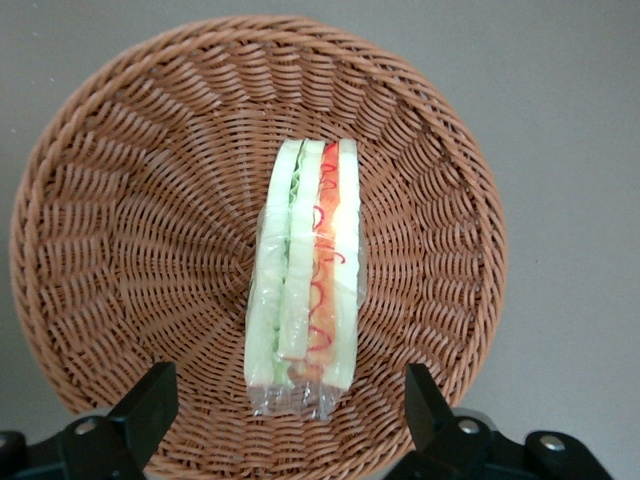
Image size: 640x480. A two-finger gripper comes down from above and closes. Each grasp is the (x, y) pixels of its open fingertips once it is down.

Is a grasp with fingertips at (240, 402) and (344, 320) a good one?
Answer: No

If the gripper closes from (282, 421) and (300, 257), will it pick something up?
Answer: No

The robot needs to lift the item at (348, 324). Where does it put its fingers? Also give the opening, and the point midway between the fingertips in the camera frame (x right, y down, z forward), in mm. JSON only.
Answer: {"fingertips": [[221, 288], [376, 364]], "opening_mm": 82, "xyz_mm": [-10, 39, 184]}

